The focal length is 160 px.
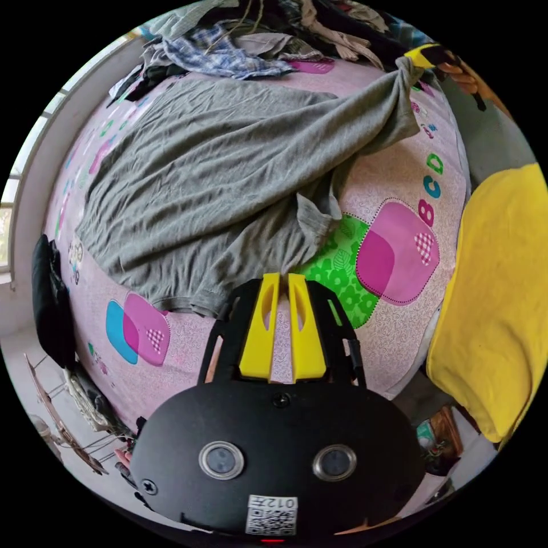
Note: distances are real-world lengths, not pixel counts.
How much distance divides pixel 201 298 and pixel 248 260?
0.328ft

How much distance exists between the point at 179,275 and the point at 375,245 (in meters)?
0.334

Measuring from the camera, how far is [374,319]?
0.229m

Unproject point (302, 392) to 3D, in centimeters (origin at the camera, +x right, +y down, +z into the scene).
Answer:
(1.0, 4.1, 4.9)

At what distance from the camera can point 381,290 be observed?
0.227 m

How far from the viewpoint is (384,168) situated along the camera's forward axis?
0.210 metres

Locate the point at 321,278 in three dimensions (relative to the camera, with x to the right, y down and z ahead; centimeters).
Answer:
(6.9, -0.1, 23.7)

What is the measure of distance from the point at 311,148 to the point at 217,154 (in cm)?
16.8

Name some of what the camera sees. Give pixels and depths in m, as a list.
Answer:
- gray towel (217, 172): 0.234 m
- pink bed sheet (394, 319): 0.226 m

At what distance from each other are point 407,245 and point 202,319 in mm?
381

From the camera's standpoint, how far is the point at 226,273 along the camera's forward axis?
24.4cm

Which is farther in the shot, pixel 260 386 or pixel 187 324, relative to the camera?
pixel 187 324

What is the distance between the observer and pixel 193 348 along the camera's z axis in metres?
0.279

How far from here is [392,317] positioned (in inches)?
8.90

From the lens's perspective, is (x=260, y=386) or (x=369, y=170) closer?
(x=260, y=386)

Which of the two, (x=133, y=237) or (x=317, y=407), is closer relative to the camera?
(x=317, y=407)

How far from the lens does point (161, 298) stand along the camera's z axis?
26.5cm

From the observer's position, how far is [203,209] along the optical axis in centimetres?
23.3
